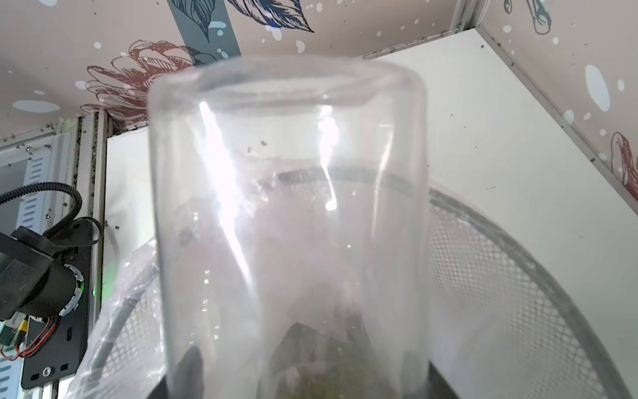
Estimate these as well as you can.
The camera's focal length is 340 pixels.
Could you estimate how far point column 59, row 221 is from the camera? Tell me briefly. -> Approximately 47.3 cm.
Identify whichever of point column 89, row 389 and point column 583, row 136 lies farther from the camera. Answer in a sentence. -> That would be point column 583, row 136.
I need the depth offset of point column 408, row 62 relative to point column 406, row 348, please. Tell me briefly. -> Approximately 40.9 cm.
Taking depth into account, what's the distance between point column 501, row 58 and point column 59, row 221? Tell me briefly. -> About 76.7 cm apart.
